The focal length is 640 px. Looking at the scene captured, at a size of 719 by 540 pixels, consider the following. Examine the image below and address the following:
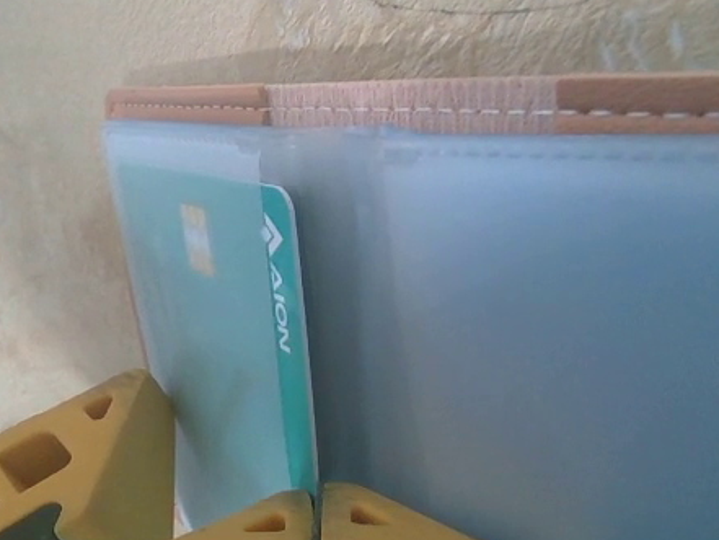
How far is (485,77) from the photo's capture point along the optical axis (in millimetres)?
74

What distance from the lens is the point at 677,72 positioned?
0.060 metres

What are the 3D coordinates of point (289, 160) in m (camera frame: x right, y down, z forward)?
(-0.010, -0.015, 0.091)

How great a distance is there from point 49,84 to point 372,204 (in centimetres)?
12.3

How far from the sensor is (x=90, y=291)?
0.174m

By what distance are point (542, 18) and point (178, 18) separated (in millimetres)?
72

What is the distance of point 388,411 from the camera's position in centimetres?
9.0

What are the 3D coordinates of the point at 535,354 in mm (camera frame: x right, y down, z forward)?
(19, 9, 72)

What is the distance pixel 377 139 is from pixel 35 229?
15.5cm

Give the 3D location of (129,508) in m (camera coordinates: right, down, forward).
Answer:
(-0.038, 0.039, 0.103)

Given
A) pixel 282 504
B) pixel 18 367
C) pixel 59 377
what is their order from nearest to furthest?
pixel 282 504, pixel 59 377, pixel 18 367

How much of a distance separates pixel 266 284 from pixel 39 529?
0.048 metres

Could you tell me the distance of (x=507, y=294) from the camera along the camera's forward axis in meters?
0.072

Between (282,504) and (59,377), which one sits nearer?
(282,504)

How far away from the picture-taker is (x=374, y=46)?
0.278 feet

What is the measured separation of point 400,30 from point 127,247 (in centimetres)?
6.9

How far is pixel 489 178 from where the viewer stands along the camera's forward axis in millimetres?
70

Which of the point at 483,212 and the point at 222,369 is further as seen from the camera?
the point at 222,369

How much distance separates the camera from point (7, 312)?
24.0 cm

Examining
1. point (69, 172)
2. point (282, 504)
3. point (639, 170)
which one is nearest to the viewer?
point (639, 170)

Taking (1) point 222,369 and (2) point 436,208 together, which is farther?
(1) point 222,369

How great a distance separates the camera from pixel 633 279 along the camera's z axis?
2.46 inches

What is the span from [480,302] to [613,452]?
2.1cm
